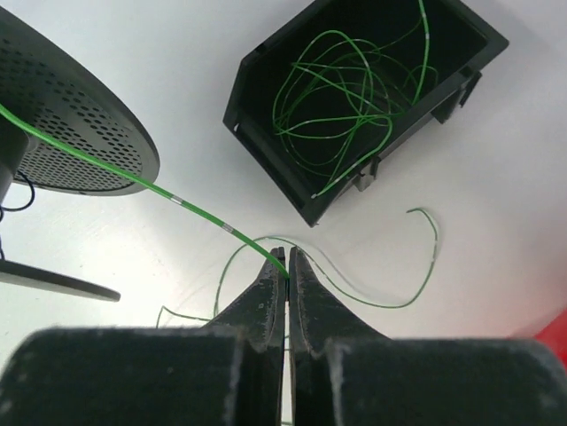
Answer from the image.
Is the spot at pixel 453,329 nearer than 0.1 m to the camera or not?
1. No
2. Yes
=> 1
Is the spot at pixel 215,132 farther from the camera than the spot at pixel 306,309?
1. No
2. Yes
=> 2
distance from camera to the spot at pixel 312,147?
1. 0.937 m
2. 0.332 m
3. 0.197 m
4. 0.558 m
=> 2
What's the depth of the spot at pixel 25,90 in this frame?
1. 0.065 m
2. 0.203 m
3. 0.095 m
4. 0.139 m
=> 4
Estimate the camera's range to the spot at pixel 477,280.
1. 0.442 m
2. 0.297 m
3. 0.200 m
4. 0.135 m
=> 2
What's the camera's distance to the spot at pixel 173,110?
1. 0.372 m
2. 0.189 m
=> 1
